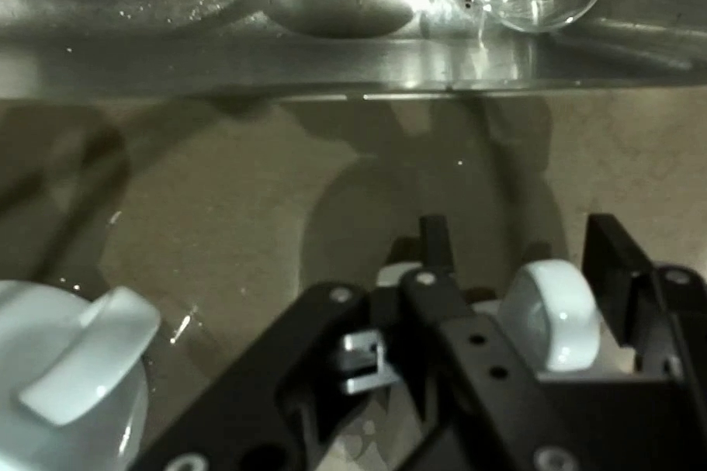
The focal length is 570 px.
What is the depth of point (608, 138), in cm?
19.4
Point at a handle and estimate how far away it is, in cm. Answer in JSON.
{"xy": [121, 318], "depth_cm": 13.2}
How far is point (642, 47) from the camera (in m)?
0.258
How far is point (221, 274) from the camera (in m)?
0.187
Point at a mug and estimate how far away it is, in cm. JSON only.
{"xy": [28, 354], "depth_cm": 14.2}
